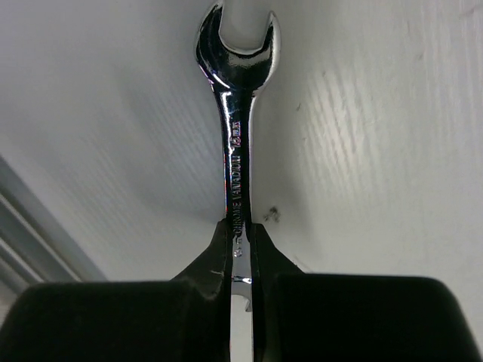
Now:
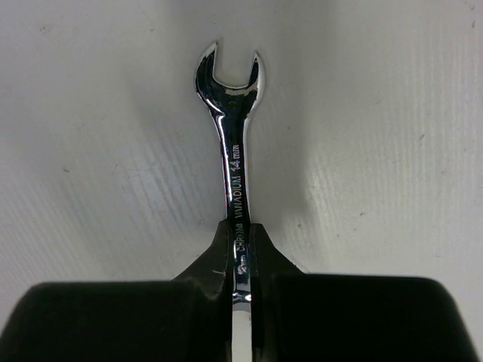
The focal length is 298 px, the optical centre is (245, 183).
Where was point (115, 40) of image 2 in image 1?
out of view
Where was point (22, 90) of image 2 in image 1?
out of view
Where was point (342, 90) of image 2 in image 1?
out of view
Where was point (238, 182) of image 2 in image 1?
moved
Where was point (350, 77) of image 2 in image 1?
out of view
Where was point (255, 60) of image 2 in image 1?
moved
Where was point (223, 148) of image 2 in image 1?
moved
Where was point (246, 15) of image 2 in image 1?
out of view
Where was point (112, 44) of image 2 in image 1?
out of view
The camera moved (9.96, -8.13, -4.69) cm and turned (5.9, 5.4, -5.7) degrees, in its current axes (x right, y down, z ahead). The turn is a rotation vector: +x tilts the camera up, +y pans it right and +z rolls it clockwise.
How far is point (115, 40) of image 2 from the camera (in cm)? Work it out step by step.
Same point in image 1: out of view, so can't triangulate
Depth by eye ≈ 11.9 cm
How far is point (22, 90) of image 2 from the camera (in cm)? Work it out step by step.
Same point in image 1: out of view, so can't triangulate
Depth by eye ≈ 12.8 cm
